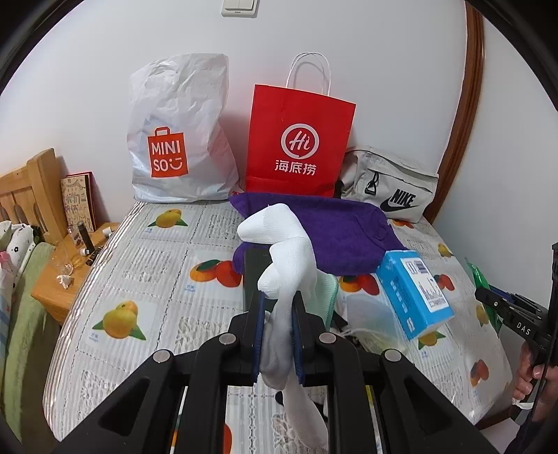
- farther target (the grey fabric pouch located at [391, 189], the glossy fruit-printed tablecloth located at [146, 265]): The grey fabric pouch.
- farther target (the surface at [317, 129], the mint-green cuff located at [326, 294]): The surface at [317, 129].
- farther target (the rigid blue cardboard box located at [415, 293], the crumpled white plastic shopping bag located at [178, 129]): The crumpled white plastic shopping bag.
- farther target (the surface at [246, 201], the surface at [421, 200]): The surface at [421, 200].
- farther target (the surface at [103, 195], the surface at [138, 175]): The surface at [103, 195].
